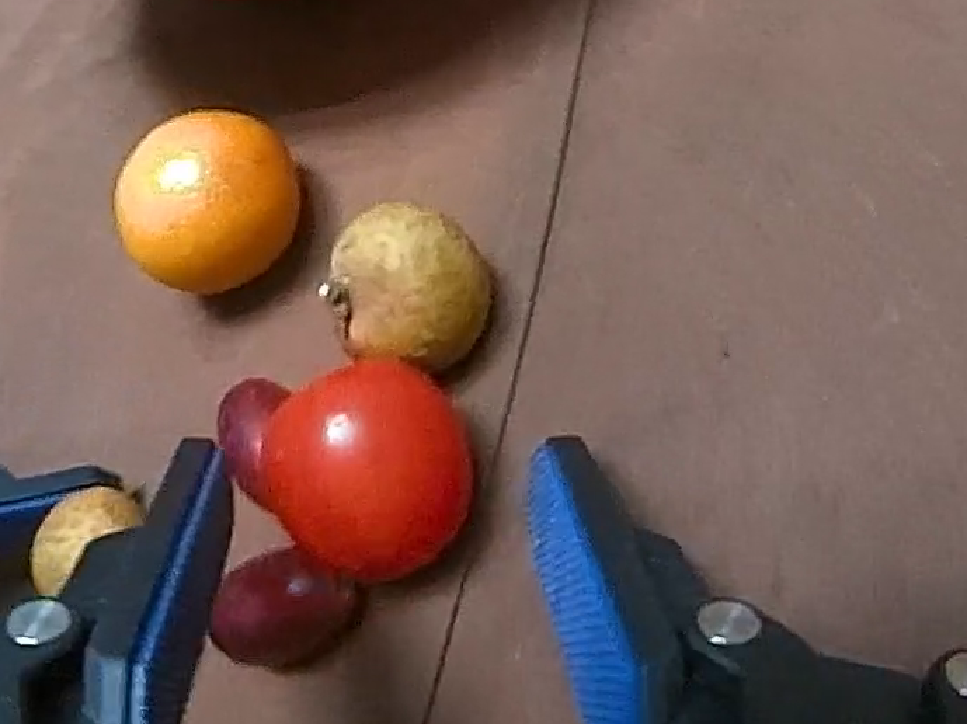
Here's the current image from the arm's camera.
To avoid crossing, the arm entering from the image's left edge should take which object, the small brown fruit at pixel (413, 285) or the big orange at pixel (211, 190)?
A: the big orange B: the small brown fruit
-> A
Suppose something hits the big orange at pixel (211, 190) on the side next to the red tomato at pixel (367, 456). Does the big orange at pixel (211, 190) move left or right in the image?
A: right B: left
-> B
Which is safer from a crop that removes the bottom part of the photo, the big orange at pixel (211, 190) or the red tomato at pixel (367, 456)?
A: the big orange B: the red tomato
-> A
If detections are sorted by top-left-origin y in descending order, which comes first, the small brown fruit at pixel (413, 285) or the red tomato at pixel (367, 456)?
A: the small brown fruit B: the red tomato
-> B
